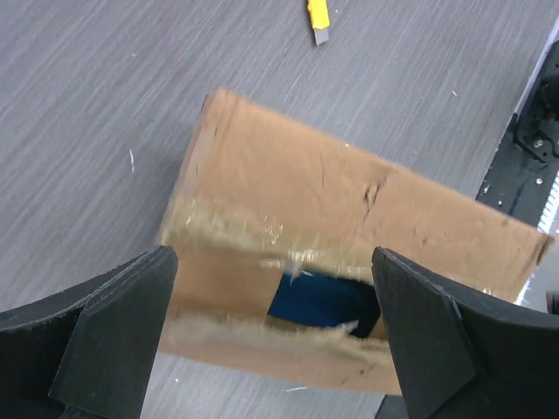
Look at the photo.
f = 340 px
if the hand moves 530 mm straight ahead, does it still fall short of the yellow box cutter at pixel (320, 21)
no
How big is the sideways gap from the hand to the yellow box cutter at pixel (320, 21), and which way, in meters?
0.055 m to the right
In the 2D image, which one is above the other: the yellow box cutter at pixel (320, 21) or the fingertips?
the yellow box cutter at pixel (320, 21)
